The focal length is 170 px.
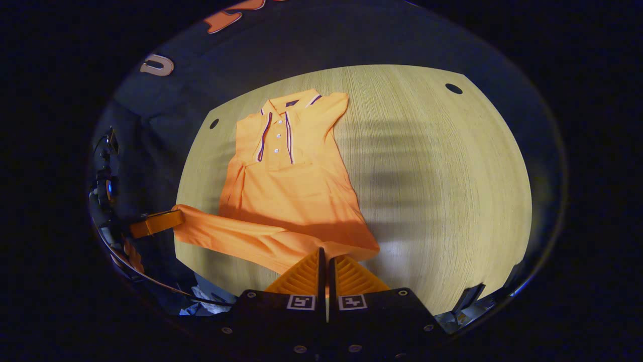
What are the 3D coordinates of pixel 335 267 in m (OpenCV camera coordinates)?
(0.011, 0.075, 0.114)

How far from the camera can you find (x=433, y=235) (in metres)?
0.20

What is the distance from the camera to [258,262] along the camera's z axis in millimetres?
217

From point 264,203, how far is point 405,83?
1.600ft

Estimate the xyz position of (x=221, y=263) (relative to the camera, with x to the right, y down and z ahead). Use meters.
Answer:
(-0.254, 0.223, 0.298)

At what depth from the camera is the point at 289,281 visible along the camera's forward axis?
0.09m

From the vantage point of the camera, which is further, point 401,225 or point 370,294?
point 401,225

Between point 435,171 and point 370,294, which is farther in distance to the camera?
point 435,171

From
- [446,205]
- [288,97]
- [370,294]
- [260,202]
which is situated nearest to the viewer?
[370,294]

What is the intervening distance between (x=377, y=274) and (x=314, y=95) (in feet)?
1.52

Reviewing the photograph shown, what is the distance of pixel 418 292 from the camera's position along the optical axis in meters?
0.17

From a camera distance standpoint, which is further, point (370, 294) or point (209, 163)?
point (209, 163)

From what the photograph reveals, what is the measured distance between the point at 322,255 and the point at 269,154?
272 millimetres

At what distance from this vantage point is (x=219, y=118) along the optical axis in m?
0.48

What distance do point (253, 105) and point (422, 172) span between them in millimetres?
520

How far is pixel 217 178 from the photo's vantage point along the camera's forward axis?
1.220 ft

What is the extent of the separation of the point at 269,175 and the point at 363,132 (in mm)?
212

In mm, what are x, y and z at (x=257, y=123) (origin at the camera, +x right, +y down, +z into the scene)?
(-172, -184, 372)

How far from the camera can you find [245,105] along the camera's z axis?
1.472ft

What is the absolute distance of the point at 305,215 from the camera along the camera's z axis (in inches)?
10.57

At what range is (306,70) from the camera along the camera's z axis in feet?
1.25

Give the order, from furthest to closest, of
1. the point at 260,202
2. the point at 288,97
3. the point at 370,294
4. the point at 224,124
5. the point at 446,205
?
1. the point at 224,124
2. the point at 288,97
3. the point at 260,202
4. the point at 446,205
5. the point at 370,294

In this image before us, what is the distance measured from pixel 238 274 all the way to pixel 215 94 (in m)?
0.69
